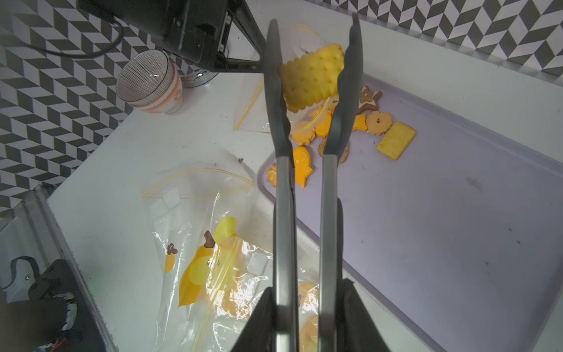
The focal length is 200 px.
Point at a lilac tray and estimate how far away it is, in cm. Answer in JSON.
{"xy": [454, 213], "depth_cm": 26.2}
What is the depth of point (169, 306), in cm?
28.0
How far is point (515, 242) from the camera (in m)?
0.238
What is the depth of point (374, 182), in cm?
29.5
